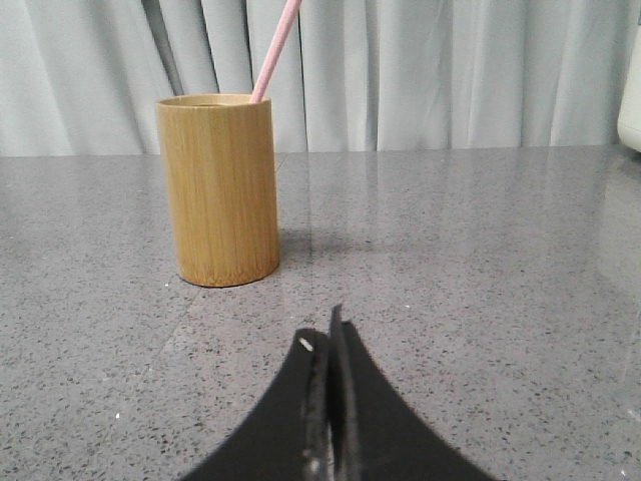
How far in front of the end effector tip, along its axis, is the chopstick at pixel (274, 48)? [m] About 0.244 metres
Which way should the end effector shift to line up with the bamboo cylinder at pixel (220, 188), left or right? Left
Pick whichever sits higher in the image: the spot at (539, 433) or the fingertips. The fingertips
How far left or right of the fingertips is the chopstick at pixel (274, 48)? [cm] Left by 3.2 centimetres
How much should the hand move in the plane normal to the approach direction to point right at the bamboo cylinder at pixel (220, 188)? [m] Left by 0.071 metres and down by 0.022 metres
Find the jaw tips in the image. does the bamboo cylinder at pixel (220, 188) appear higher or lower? Higher
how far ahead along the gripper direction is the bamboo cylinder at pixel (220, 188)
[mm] About 227 millimetres
